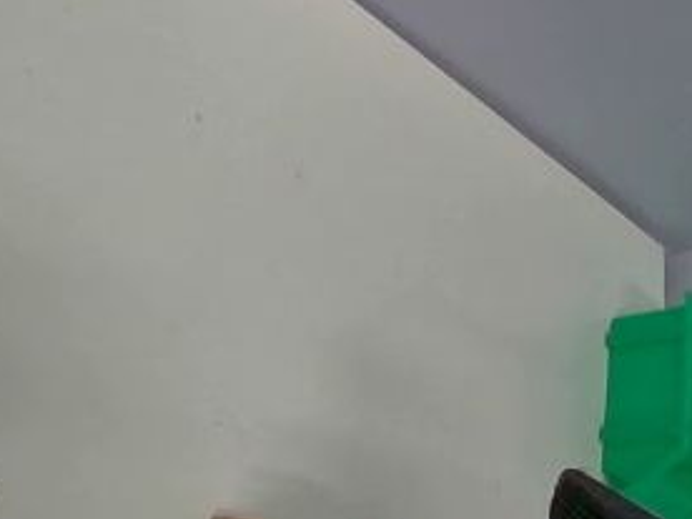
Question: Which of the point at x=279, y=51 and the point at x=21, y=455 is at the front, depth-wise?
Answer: the point at x=21, y=455

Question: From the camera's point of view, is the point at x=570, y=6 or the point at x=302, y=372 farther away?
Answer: the point at x=570, y=6

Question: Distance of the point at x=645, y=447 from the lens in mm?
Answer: 818 mm

